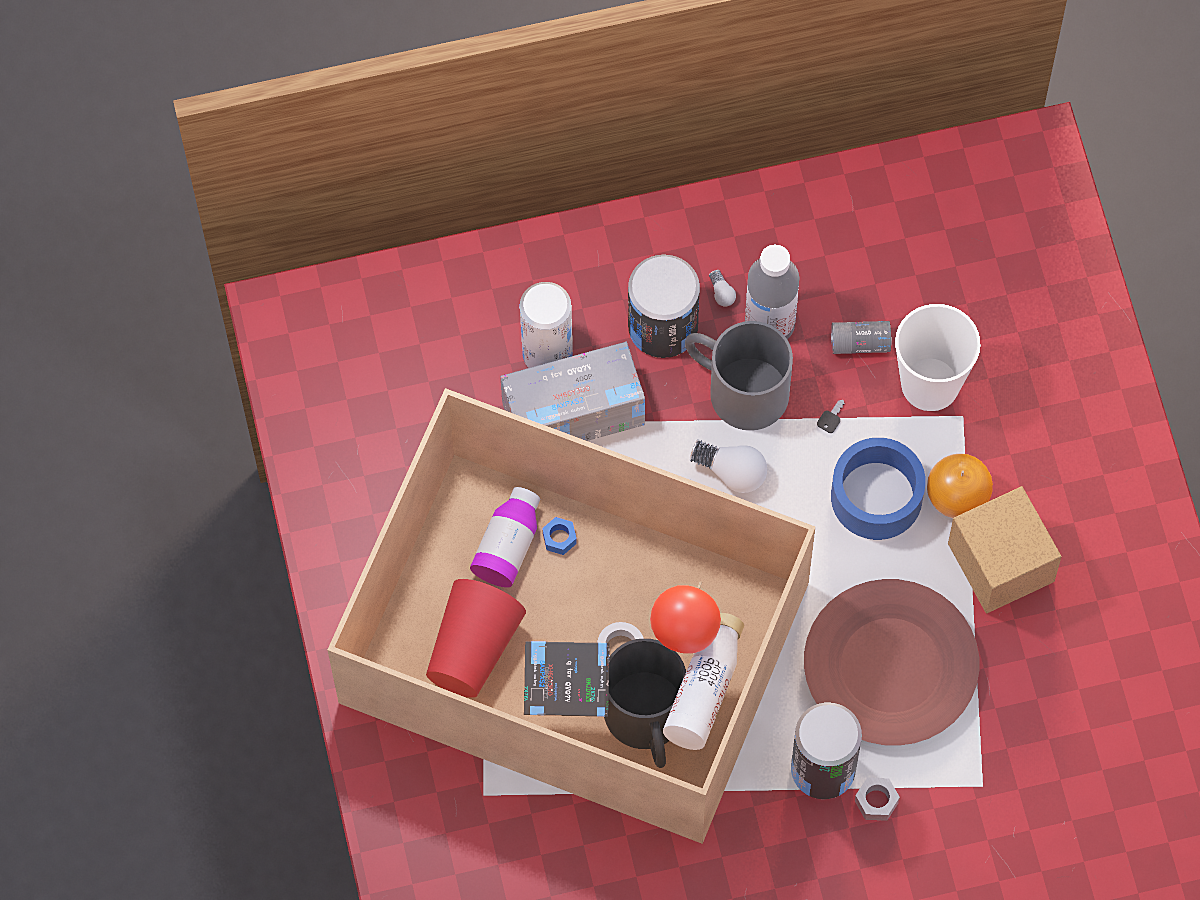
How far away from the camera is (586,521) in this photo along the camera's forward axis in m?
4.30

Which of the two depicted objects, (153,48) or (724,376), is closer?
(724,376)

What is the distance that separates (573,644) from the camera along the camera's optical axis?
4.11m

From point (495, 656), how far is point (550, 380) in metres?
0.30

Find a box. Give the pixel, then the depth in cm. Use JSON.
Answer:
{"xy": [566, 678], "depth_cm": 410.3}

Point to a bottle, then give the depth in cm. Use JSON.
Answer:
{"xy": [507, 539], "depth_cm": 424.7}

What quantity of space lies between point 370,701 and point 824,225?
0.73m

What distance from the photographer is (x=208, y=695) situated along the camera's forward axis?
16.633 ft

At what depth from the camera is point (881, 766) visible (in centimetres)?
420.8

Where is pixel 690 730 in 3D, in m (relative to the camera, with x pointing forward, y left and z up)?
(4.069, -0.089, -0.276)

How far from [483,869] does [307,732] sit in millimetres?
915

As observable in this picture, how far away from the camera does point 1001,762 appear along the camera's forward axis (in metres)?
4.21

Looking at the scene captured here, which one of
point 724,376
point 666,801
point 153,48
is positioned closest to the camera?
point 666,801

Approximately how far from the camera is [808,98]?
177.63 inches

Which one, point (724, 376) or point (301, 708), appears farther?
point (301, 708)

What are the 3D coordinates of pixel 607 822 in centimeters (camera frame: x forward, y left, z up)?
(418.9, -0.8, -37.7)

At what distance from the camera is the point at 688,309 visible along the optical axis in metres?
4.28

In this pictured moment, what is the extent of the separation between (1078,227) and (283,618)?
121.3 centimetres

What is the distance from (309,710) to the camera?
16.607 feet
